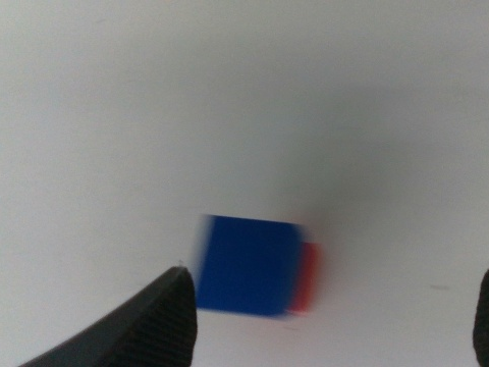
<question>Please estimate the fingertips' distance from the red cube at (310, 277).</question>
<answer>0.265 metres</answer>
